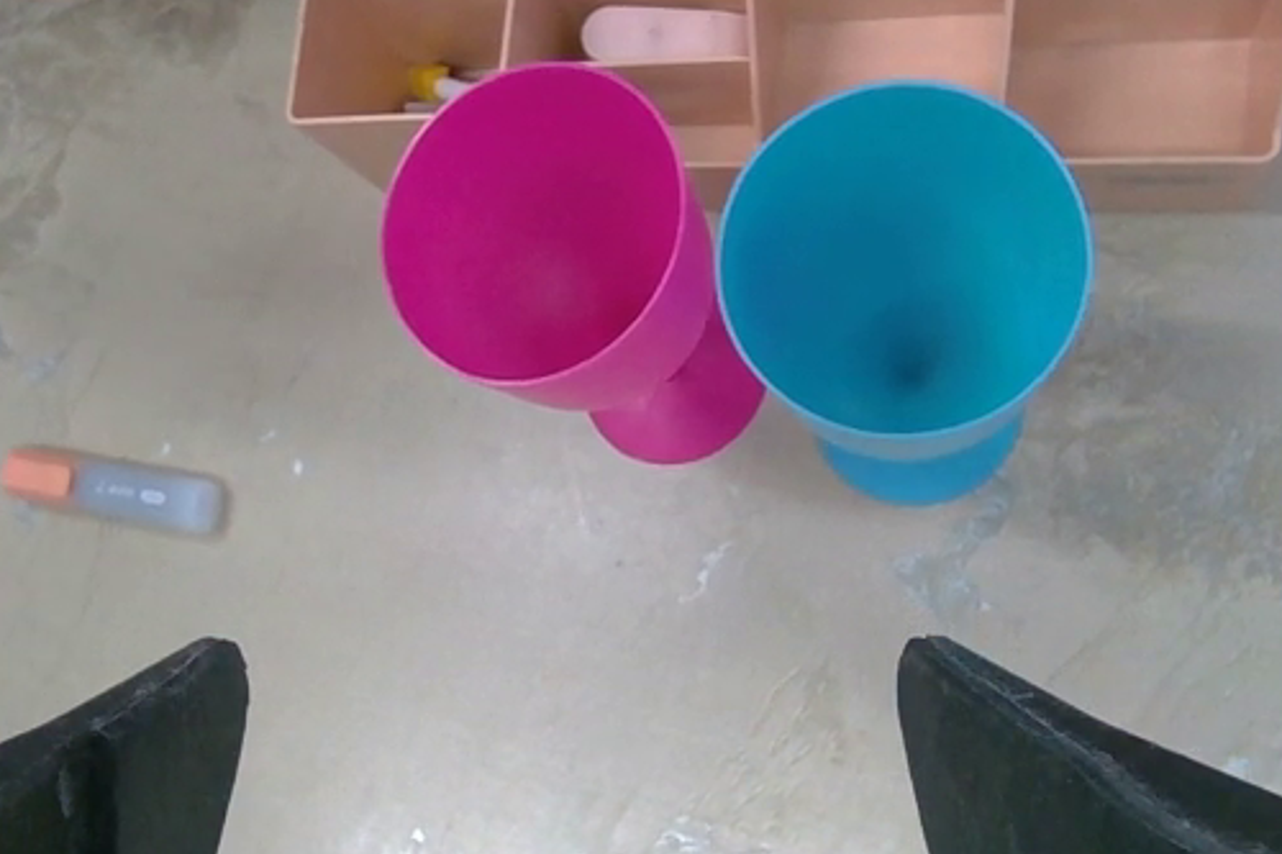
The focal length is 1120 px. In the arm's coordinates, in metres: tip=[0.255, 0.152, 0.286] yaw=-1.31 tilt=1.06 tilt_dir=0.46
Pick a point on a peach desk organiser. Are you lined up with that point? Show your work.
Peach desk organiser: at (1124, 19)
Spot straight below the gripper: (828, 676)
Gap right in the image ≈ 0.111 m
Gap up in the image ≈ 0.224 m
Image right, in the arm's axes = (cos(yaw), sin(yaw)) = (cos(-1.31), sin(-1.31)) = (0.258, -0.966)
Image up, in the arm's axes = (-sin(yaw), cos(yaw)) = (0.966, 0.258)
Move = gap right · image right + gap up · image up = 0.111 · (0.258, -0.966) + 0.224 · (0.966, 0.258) = (0.245, -0.049) m
Target = tip + move = (0.255, 0.152) + (0.245, -0.049) = (0.500, 0.103) m
Length of the move = √(0.245² + (-0.049)²) = 0.250 m
Lined up (within 0.02 m)? 0.250 ≥ 0.02, so no
